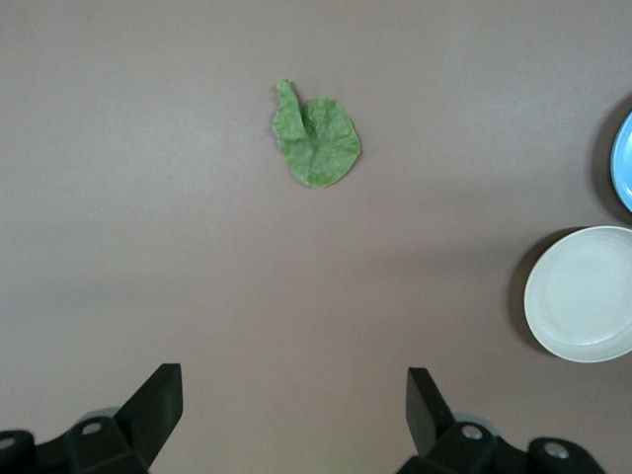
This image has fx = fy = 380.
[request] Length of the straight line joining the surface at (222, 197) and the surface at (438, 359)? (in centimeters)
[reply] 39.8cm
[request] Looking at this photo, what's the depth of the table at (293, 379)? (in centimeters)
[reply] 58.4cm
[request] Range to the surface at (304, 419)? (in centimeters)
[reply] 59.6cm
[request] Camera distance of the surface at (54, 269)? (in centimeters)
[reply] 55.8cm
